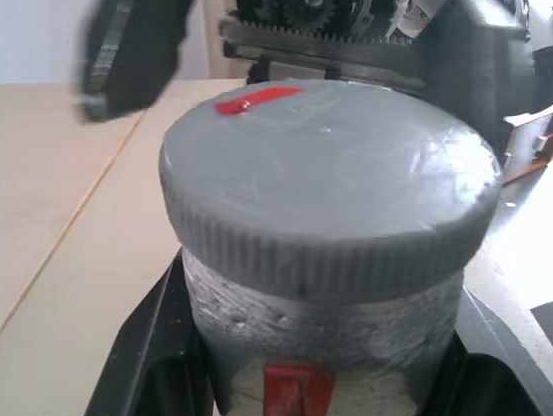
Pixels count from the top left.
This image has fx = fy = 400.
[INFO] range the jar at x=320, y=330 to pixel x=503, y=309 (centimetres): 28.1
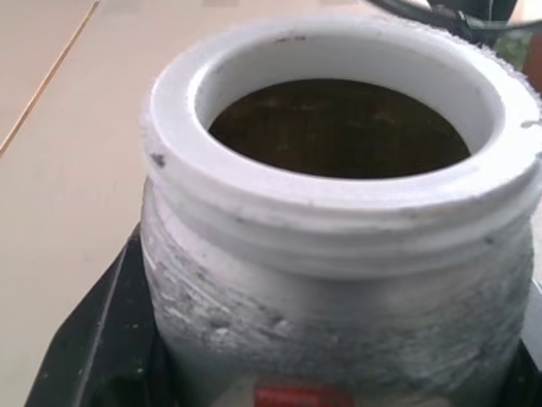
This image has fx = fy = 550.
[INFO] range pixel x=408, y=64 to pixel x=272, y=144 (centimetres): 2.1
